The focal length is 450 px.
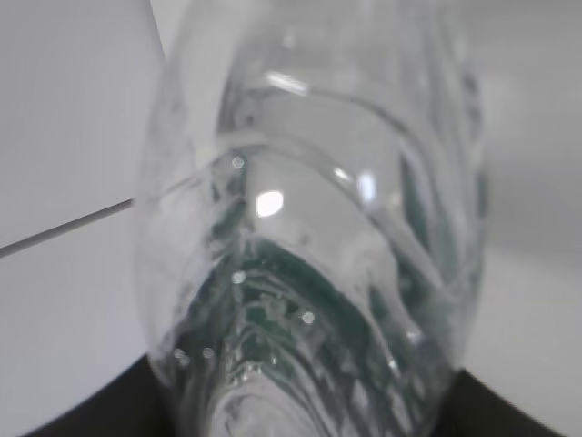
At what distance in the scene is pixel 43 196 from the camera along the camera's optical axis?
1.157 feet

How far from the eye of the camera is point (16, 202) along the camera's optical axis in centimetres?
34.3

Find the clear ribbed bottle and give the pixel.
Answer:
(318, 256)

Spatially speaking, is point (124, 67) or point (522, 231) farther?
point (124, 67)

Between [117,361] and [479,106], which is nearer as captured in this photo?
[479,106]

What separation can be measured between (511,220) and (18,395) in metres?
0.398

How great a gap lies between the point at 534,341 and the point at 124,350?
0.347 metres

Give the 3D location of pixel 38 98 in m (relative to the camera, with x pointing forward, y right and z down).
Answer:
(0.343, -0.192, -0.080)

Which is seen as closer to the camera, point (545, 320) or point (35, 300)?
point (545, 320)

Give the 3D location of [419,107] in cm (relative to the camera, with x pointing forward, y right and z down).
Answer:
(23.4, 6.7, -5.0)

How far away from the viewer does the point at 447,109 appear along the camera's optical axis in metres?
0.226

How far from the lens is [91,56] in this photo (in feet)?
1.194

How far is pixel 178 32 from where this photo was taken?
0.368 metres

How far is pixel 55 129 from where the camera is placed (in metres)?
0.352

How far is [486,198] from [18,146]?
1.068ft

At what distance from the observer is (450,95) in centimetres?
22.3

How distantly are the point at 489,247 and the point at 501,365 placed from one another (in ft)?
0.252

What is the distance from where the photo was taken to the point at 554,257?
216 millimetres
